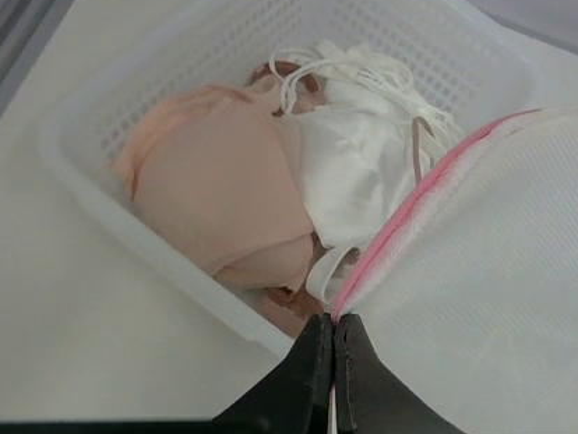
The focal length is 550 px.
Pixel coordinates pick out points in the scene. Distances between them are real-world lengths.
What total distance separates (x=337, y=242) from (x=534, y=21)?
17.38 inches

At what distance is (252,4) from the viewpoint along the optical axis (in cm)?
48.0

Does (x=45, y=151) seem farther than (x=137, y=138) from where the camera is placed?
No

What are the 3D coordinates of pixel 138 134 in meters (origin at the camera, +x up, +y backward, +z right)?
(0.063, -0.438, -0.115)

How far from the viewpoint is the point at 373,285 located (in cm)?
15.2

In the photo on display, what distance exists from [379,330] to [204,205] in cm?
25.4

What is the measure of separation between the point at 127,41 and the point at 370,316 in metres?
0.466

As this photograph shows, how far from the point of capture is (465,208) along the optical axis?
6.46 inches

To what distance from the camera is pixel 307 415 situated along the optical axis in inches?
3.06

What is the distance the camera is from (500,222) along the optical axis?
170mm

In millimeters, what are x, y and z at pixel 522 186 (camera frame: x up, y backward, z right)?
(10, -168, 74)

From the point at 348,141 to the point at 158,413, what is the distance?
243 millimetres

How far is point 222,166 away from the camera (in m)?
0.404

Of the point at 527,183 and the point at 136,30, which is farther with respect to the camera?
the point at 136,30

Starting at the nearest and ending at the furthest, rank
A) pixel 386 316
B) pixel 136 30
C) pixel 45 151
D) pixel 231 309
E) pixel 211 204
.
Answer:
pixel 386 316, pixel 231 309, pixel 45 151, pixel 211 204, pixel 136 30

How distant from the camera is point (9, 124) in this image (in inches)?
19.13

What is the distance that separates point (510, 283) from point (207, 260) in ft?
0.843

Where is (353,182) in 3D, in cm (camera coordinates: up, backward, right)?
(2.4, -39.2, 4.7)

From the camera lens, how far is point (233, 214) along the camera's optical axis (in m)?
0.395

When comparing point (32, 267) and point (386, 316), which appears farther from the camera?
point (32, 267)

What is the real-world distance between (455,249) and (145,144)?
32.5 centimetres

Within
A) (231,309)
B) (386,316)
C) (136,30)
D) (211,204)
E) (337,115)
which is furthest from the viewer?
(136,30)

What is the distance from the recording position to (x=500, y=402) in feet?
0.615
